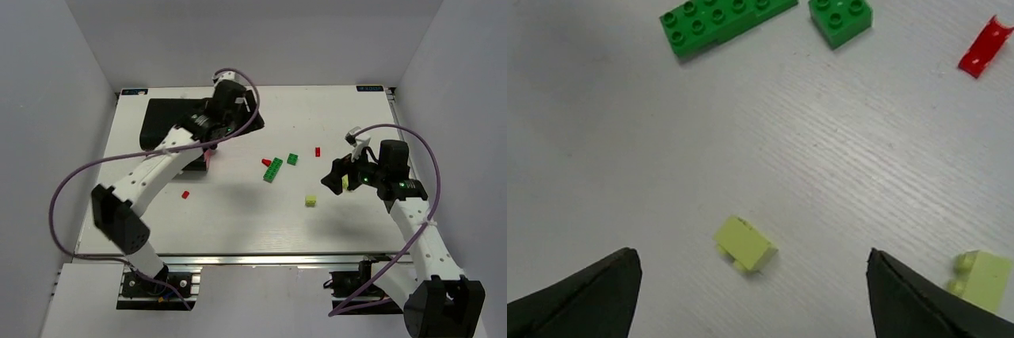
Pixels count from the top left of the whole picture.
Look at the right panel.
Q: How far does the pale yellow brick at (x=745, y=245) sit to either side of the jaws, in cm? Answer in JSON. Positive means right.
A: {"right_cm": -1.1}
Q: From this vantage point, how far off is the pale yellow brick at (x=745, y=245), in cm? Answer in JSON.
A: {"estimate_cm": 28.0}
